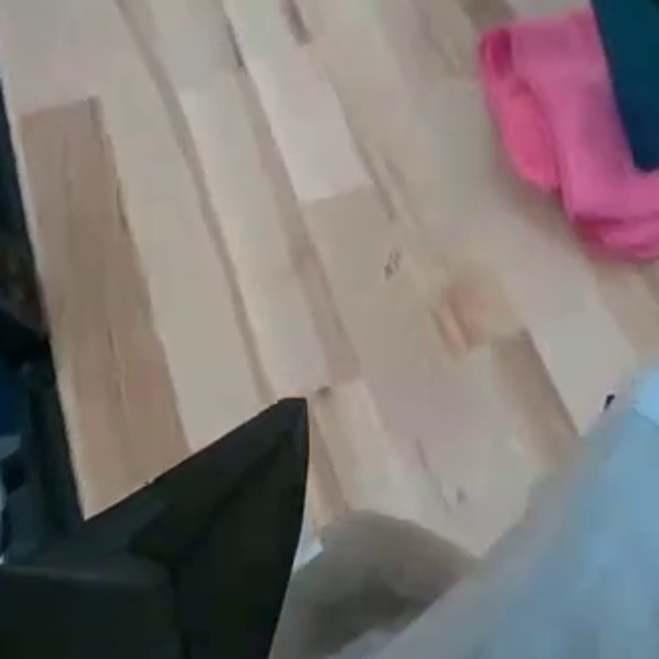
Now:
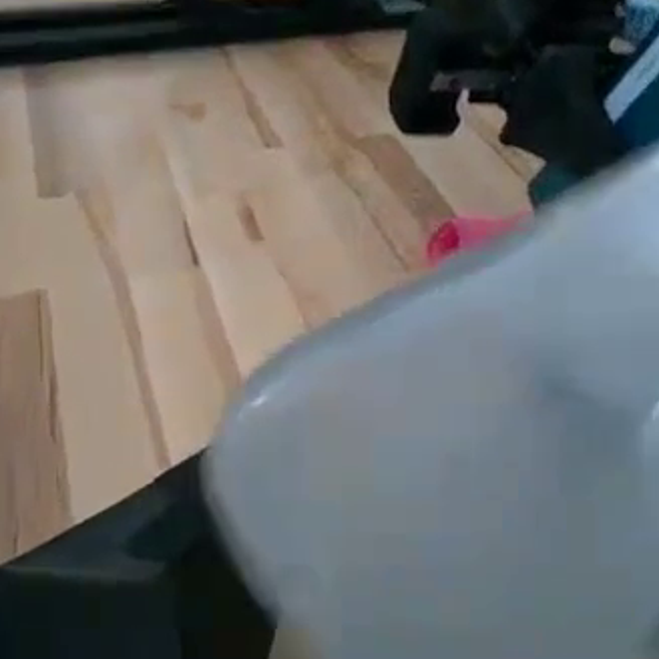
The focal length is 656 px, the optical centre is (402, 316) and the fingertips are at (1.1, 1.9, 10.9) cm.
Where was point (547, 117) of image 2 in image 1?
out of view
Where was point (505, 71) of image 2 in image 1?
out of view
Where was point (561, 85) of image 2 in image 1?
out of view
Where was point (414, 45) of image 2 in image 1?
out of view
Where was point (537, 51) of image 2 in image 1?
out of view
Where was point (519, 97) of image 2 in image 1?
out of view
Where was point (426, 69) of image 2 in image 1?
out of view
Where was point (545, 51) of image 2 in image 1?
out of view
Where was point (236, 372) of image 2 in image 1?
[293, 198]
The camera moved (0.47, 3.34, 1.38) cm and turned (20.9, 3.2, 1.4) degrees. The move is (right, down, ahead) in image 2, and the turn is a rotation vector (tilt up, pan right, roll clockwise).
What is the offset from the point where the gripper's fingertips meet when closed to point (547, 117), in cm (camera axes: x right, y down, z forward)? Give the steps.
In image 1: out of view, so can't triangulate
Depth ≈ 32.1 cm
Right of the camera = (x − centre x) × depth / focal length = (547 − 402) × 32.1 / 656 = 7.1 cm
Down from the camera = (y − centre y) × depth / focal length = (117 − 316) × 32.1 / 656 = -9.7 cm
Offset = (right, down, depth) − fingertips = (7.1, -9.7, 32.1) − (1.1, 1.9, 10.9) = (6.0, -11.6, 21.2) cm
Would closing now pinch that exact spot? no
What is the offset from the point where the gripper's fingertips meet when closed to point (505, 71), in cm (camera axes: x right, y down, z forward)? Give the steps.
In image 1: out of view, so can't triangulate
Depth ≈ 32.3 cm
Right of the camera = (x − centre x) × depth / focal length = (505 − 402) × 32.3 / 656 = 5.1 cm
Down from the camera = (y − centre y) × depth / focal length = (71 − 316) × 32.3 / 656 = -12.1 cm
Offset = (right, down, depth) − fingertips = (5.1, -12.1, 32.3) − (1.1, 1.9, 10.9) = (4.0, -14.0, 21.4) cm
Would closing now pinch that exact spot? no
